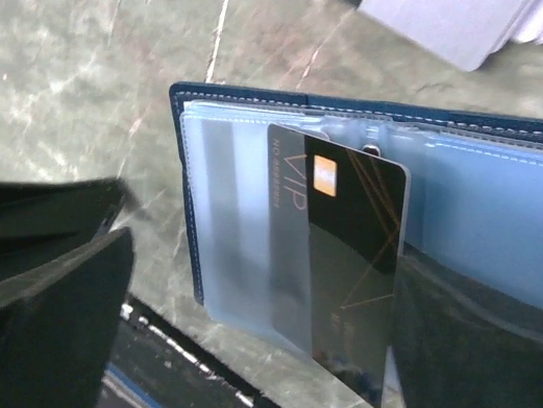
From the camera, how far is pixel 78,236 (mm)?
About 184 mm.
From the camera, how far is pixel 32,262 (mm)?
About 169 mm.
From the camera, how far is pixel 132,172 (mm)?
About 207 mm.
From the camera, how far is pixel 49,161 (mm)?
About 239 mm.
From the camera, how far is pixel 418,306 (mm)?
About 108 mm.
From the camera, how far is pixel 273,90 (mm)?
About 153 mm.
